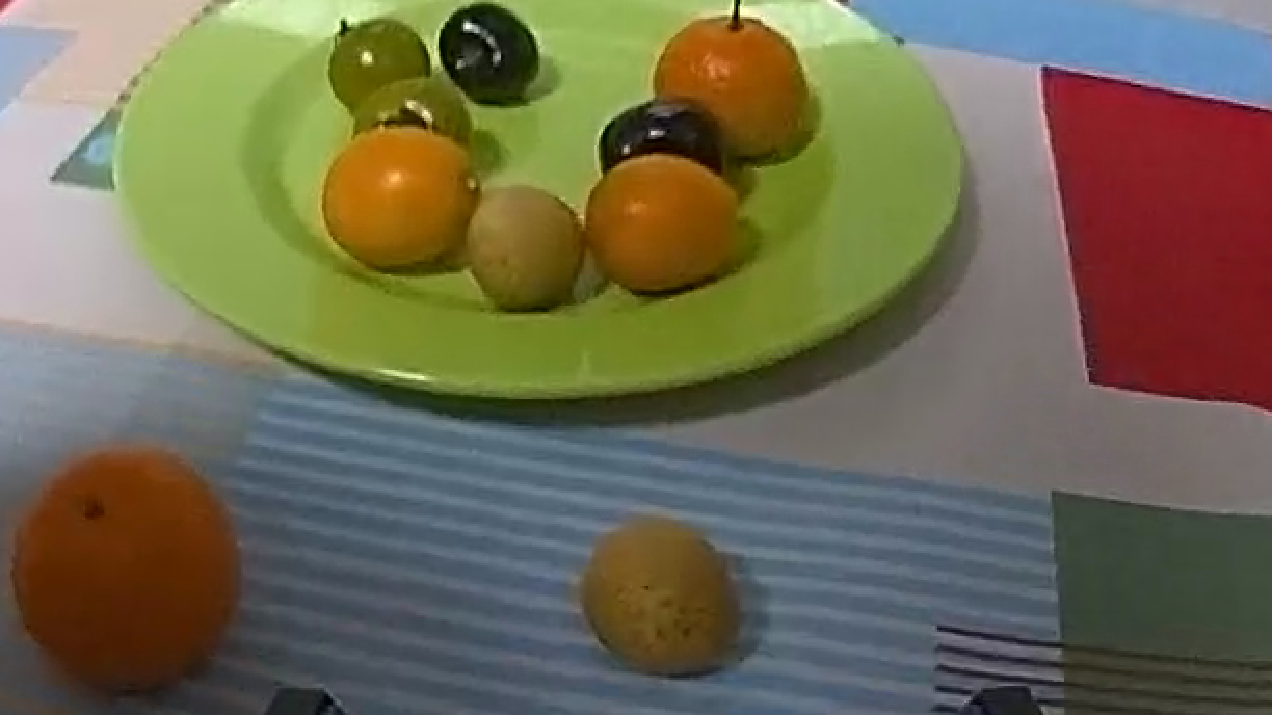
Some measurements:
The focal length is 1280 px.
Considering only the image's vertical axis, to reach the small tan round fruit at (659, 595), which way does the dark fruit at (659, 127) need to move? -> Down.
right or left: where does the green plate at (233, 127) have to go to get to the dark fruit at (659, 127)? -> Right.
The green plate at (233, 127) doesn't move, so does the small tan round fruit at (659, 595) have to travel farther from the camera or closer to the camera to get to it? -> Farther.
